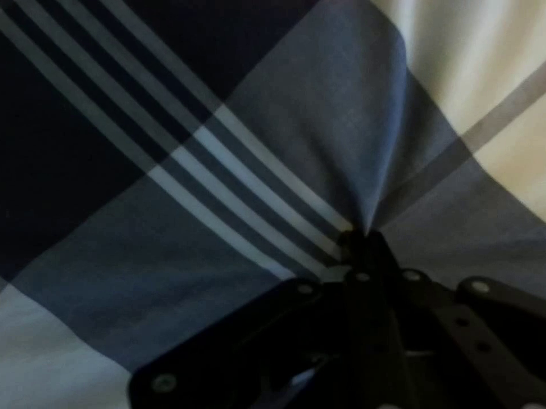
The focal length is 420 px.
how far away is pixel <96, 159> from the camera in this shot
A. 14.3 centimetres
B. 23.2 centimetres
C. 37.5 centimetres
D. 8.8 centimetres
A

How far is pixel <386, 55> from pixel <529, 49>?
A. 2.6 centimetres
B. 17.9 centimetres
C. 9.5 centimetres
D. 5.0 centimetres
D

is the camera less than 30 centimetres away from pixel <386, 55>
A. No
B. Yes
B

